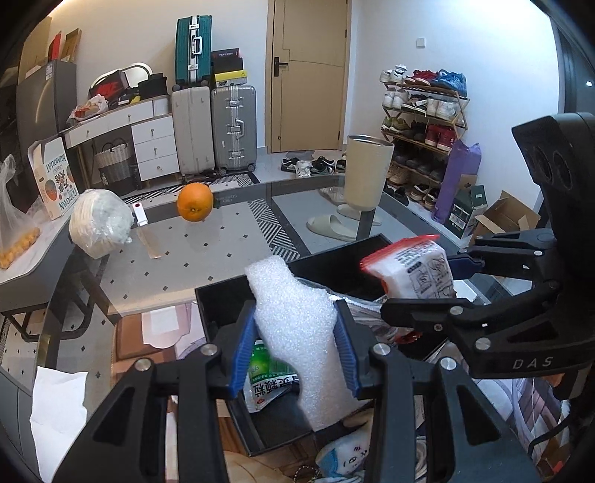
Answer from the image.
The camera sees the black bin at (238, 297) at a depth of 16.8 centimeters.
The camera sees the green-labelled pouch at (273, 375) at a depth of 15.3 centimeters.
The camera sees pixel (265, 383) at a depth of 14.8 centimeters.
The camera sees pixel (320, 80) at a depth of 192.8 centimeters.
